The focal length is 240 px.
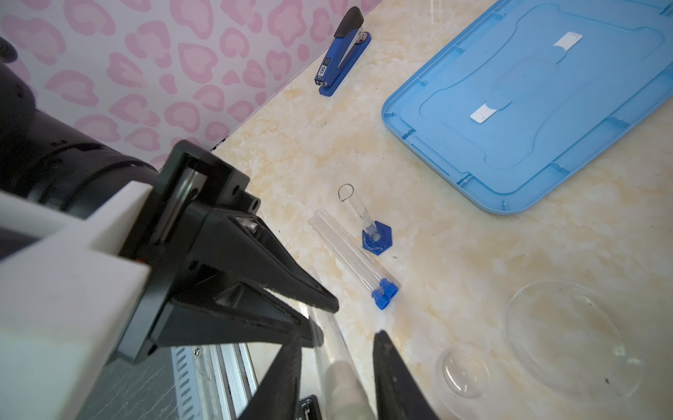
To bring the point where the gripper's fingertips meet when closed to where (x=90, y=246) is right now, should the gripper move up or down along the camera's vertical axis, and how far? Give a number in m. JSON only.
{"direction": "up", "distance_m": 0.043}

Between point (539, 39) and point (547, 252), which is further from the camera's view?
point (539, 39)

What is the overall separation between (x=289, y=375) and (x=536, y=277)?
27.6 centimetres

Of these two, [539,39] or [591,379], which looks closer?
[591,379]

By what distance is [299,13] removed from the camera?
20.51 inches

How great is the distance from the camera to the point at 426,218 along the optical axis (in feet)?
0.994

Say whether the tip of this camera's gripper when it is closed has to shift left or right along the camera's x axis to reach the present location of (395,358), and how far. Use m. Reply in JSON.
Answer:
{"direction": "right", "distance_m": 0.021}

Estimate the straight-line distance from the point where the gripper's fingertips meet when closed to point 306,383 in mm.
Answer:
242

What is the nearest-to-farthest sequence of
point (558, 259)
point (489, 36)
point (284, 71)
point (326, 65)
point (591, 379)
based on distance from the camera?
point (591, 379) < point (558, 259) < point (489, 36) < point (326, 65) < point (284, 71)

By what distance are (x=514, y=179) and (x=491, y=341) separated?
17.0 centimetres

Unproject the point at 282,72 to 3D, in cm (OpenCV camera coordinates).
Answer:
(-13.0, -32.1, 58.6)

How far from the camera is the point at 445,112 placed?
0.342m

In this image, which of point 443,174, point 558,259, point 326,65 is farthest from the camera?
point 326,65

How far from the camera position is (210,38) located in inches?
18.71

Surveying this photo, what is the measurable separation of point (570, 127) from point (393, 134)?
8.10 inches

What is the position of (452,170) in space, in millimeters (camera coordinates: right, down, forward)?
(153, -49, 306)

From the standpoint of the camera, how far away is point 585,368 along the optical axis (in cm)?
20.4

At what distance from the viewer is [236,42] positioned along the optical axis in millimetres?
501

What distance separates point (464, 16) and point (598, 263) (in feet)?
1.319

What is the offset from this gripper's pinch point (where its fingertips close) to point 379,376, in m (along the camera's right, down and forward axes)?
(0.016, 0.001, -0.017)

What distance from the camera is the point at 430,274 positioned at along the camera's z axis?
0.910 feet

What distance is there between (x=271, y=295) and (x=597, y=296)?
29.2 centimetres

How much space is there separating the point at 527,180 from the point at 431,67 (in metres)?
0.223

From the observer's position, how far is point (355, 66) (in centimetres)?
46.3

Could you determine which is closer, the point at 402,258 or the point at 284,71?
the point at 402,258

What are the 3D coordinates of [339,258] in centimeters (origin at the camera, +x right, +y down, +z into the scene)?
(0.6, 6.3, 32.8)

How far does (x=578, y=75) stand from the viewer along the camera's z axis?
290 mm
